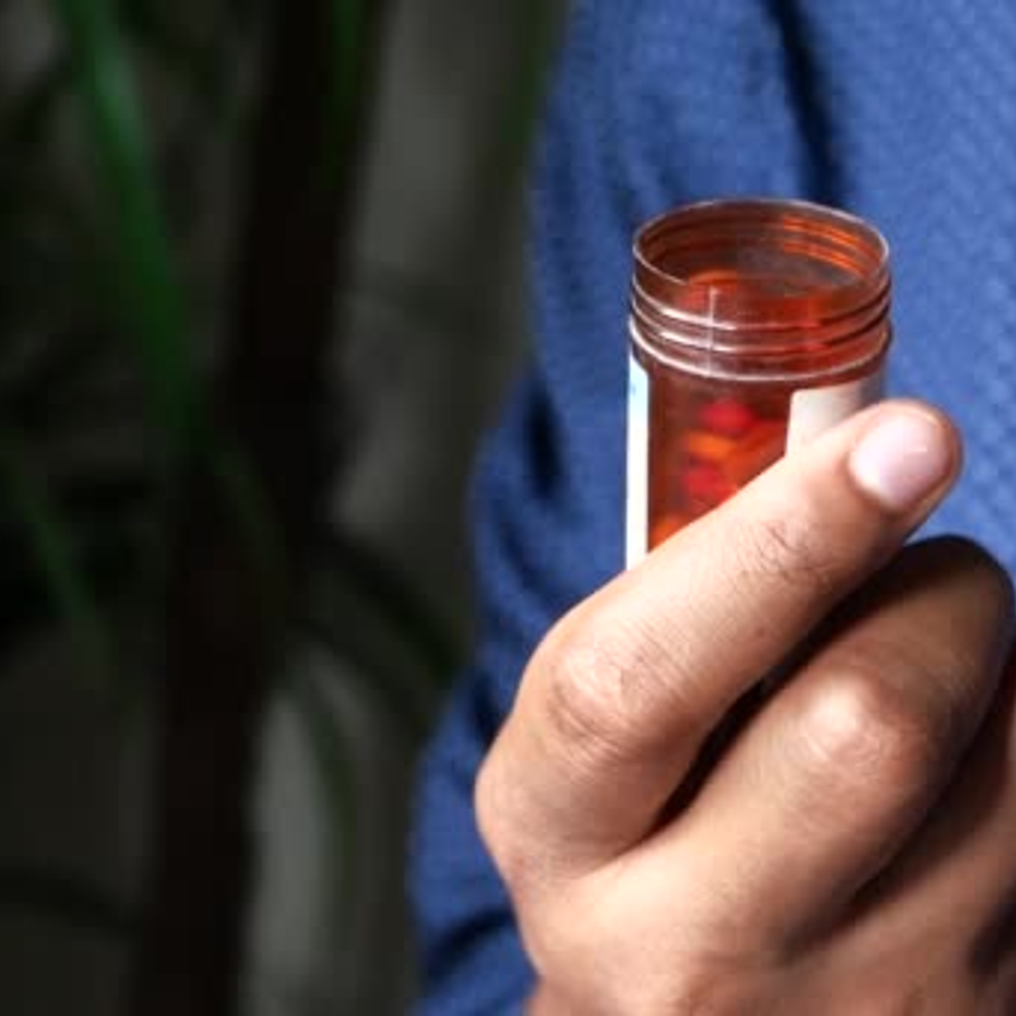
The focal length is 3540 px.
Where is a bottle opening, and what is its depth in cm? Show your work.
Location: (762, 289)
Endpoints: (634, 286), (889, 289)
Apparent size = √((889 - 634)² + (289 - 286)²) = 255 px
Actual size ≈ 3.2 cm
Depth = focal length · actual size / apparent size = 3540 · 3.2 / 255 = 44.4 cm
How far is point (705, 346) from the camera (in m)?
0.437
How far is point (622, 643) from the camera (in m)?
0.440
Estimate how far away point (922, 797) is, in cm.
44.3
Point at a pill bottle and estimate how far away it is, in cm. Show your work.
Location: (744, 349)
Endpoints: (628, 562), (827, 209)
Apparent size = √((827 - 628)² + (562 - 209)²) = 405 px
Actual size ≈ 5.1 cm
Depth = focal length · actual size / apparent size = 3540 · 5.1 / 405 = 44.6 cm
